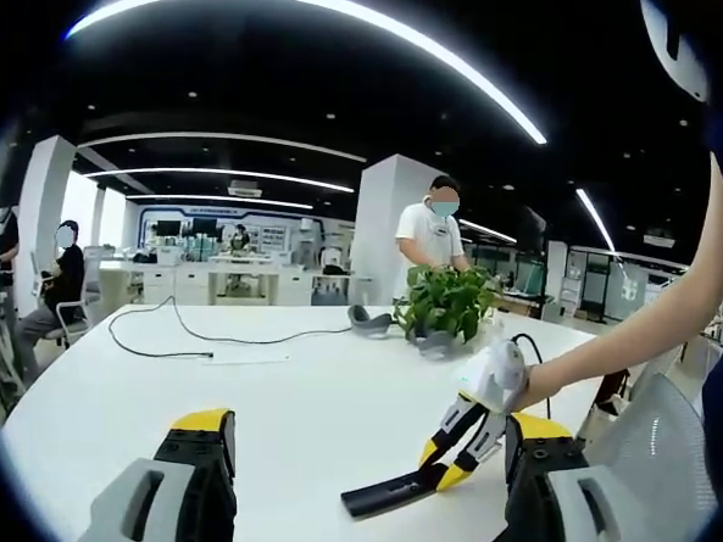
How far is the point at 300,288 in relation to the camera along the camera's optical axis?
283.3 centimetres

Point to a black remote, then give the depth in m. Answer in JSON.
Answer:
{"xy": [390, 492], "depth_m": 0.215}

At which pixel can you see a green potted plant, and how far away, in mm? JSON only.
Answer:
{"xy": [448, 301], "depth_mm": 797}

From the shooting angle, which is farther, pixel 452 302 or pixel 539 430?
pixel 452 302

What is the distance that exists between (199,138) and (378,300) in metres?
3.52

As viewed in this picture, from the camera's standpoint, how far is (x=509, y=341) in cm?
22.3

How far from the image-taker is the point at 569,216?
3589 millimetres

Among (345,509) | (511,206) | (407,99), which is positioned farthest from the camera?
(511,206)

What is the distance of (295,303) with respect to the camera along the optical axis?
111.02 inches

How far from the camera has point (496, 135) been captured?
2.37 meters

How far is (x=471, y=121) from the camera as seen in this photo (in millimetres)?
2257

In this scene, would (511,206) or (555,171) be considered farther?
(511,206)

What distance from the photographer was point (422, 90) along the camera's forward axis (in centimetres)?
195.6

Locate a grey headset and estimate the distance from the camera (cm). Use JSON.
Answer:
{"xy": [370, 322], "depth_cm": 88.3}

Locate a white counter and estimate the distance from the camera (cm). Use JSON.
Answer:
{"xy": [287, 389], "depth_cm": 46.4}

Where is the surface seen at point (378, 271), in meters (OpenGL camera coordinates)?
(0.223, -0.001, -3.375)

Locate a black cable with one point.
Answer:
(201, 336)

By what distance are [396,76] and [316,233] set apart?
3180mm

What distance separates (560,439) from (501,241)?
5.22 meters

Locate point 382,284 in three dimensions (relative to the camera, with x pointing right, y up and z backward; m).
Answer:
(0.265, -0.172, -3.284)

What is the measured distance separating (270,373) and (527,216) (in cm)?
207.3

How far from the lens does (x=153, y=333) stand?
58.0 centimetres
